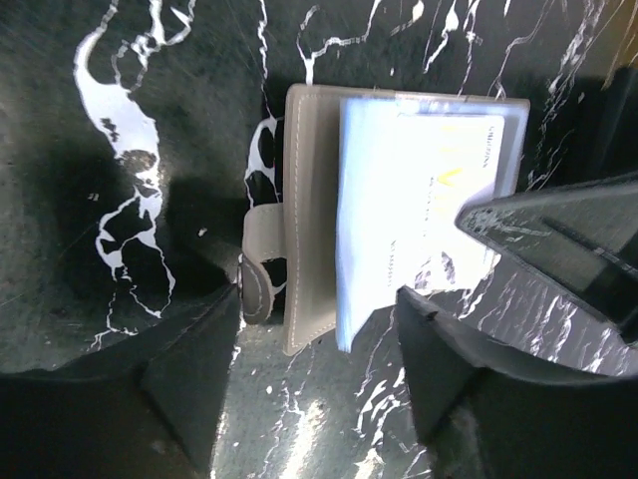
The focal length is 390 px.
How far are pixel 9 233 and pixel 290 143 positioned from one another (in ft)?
0.295

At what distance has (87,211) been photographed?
11.6cm

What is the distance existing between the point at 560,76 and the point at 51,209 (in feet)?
0.862

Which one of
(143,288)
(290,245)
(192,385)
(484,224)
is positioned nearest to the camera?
(192,385)

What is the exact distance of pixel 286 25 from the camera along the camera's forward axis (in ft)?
0.426

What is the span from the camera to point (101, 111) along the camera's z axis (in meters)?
0.109

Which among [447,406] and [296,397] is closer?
[447,406]

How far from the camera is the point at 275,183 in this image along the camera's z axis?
0.147 metres

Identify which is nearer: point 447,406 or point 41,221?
point 447,406

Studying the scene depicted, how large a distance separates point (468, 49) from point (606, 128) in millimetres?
107

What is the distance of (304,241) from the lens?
156 mm

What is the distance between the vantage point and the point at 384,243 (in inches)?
6.85

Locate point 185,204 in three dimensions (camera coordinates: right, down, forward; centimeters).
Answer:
(-4.5, -1.3, 13.1)

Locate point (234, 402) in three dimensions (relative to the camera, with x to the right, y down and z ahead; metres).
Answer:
(-0.038, 0.071, 0.172)

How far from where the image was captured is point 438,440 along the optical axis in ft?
0.313

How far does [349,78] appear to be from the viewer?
15.0 centimetres

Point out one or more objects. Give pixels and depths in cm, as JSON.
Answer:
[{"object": "card", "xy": [419, 200], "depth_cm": 17.8}]

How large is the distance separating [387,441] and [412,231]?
0.153 m
